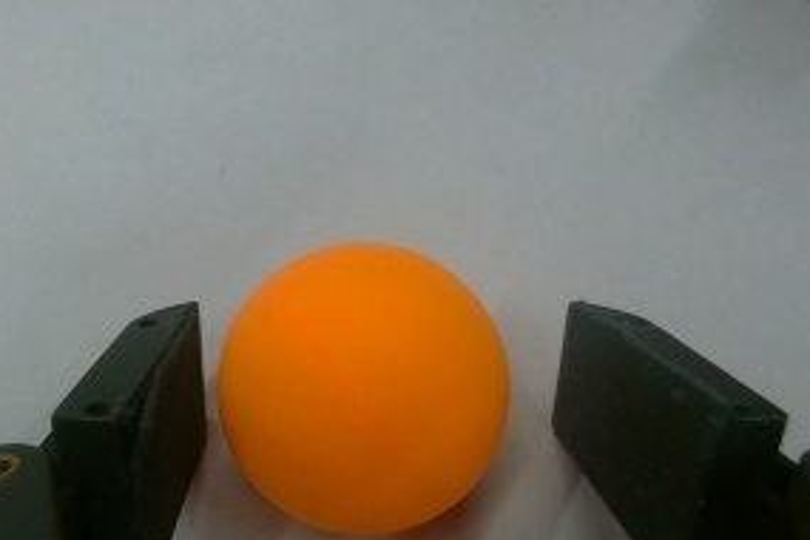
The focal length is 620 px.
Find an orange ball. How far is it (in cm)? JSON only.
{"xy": [365, 376], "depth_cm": 6.9}
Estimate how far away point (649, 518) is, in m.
0.072
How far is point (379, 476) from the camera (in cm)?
7.1
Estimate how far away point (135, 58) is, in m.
0.151
